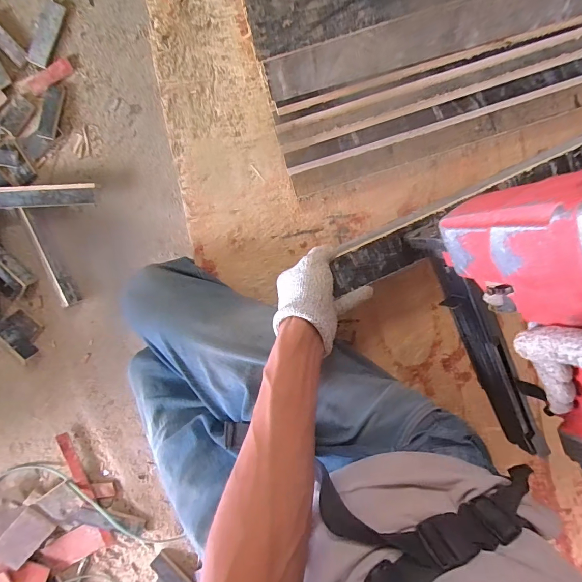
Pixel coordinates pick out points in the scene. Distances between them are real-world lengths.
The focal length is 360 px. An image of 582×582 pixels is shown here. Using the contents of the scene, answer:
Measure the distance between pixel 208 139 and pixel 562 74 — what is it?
43.4 cm

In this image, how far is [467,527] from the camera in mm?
306

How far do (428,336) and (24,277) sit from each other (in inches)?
49.90

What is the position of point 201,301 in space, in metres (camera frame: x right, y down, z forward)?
(-0.114, 0.014, 0.458)

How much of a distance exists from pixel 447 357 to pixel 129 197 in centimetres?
104.6

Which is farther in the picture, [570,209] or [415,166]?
[415,166]

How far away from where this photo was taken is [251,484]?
29.7 centimetres

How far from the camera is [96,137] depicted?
1.107m

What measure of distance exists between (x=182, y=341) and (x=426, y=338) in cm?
33.3

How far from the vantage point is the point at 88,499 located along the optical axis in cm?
134.3

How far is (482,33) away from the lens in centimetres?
37.9

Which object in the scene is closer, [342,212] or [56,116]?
[342,212]

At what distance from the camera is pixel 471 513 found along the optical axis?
1.043ft

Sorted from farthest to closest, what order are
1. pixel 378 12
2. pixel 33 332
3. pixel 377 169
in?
pixel 33 332, pixel 377 169, pixel 378 12

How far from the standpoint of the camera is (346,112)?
16.94 inches

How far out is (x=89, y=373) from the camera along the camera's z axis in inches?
50.43

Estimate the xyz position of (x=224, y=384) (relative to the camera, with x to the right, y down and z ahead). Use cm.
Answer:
(-8.3, 11.7, 45.1)

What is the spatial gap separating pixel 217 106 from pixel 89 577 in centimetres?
183.4

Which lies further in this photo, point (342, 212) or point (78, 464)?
point (78, 464)

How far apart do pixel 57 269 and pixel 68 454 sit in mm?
687

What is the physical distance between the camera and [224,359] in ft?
1.447

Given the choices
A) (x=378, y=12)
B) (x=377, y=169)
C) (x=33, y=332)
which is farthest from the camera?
(x=33, y=332)

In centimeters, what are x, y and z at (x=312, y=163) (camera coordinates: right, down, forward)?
(2.6, -15.9, 44.9)
